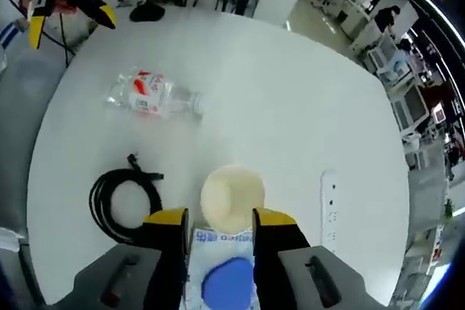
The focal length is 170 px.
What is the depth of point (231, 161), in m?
0.255
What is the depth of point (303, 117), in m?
0.317
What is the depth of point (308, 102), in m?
0.338
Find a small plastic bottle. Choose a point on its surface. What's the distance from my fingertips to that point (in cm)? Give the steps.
Where the fingertips would meet: pixel (231, 201), depth ≈ 12.8 cm
Small plastic bottle: pixel (145, 92), depth ≈ 21.6 cm
Ahead = object depth - fingertip depth = 21.6 - 12.8 = 8.8 cm
Right of the fingertips ≈ -10.9 cm
Down from the fingertips ≈ -10.9 cm
Straight-line distance = √(ahead² + right² + down²) = √(8.8² + (-10.9)² + (-10.9)²) = 17.7 cm
